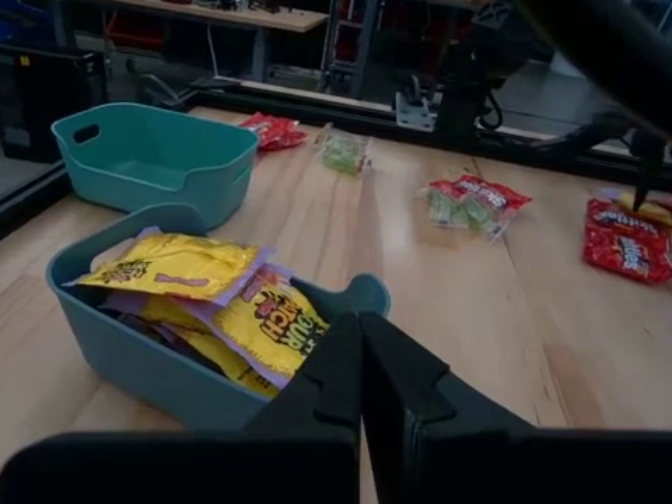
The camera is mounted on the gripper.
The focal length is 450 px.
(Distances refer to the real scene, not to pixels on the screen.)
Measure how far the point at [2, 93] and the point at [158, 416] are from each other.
Around 252.6 cm, point to point.

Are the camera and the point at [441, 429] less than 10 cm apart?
Yes

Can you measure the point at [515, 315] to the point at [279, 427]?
Estimated: 31.2 cm.

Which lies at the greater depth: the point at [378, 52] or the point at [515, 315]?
the point at [378, 52]

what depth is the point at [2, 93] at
Its depth is about 206.1 cm.

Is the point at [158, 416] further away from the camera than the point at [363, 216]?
No

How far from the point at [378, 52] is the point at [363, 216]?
Around 308.9 cm, point to point.

